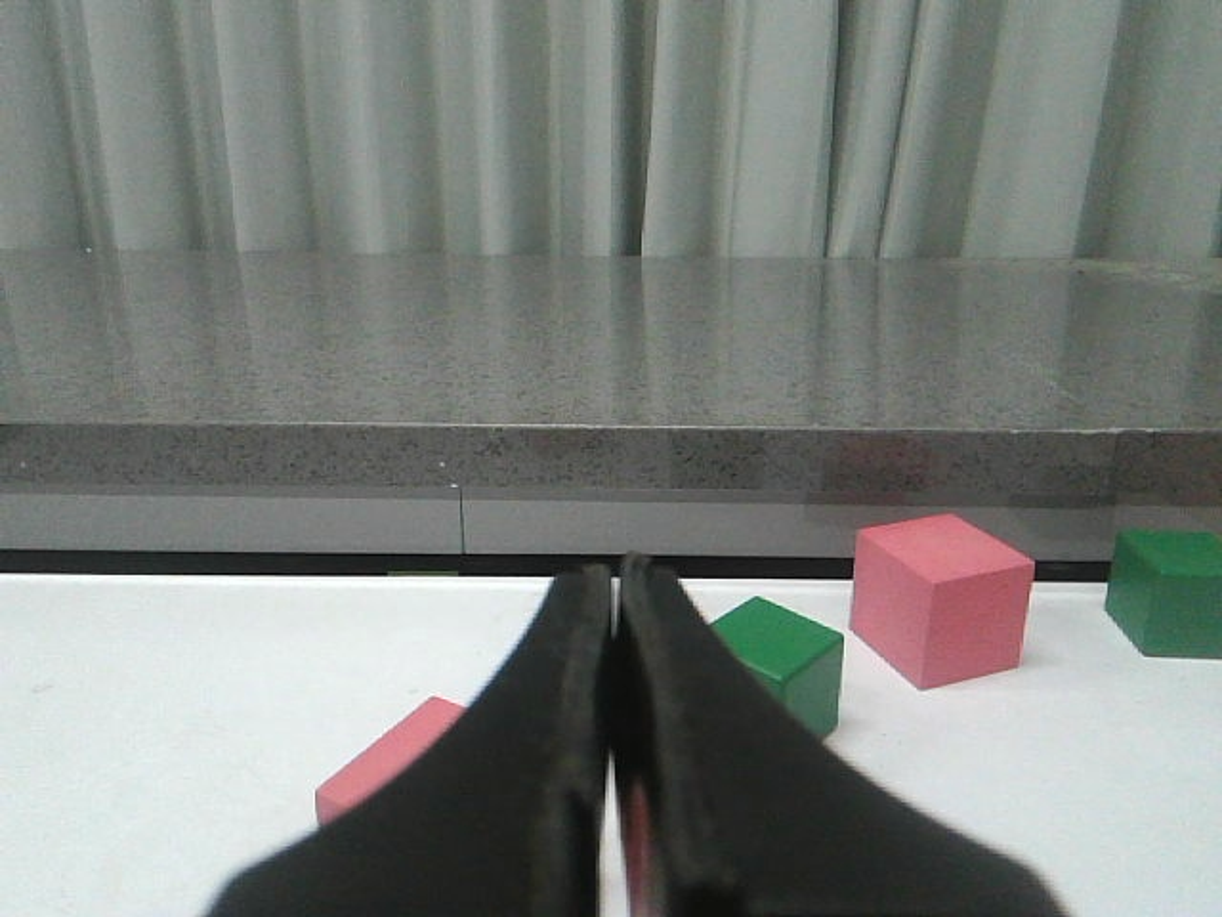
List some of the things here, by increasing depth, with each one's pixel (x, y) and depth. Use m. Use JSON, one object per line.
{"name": "red block", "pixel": [405, 742], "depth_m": 0.337}
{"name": "green block", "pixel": [797, 658], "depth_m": 0.401}
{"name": "red block", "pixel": [942, 598], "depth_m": 0.445}
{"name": "green block", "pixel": [1163, 593], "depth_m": 0.473}
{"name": "gray curtain", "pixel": [1039, 128], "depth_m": 1.099}

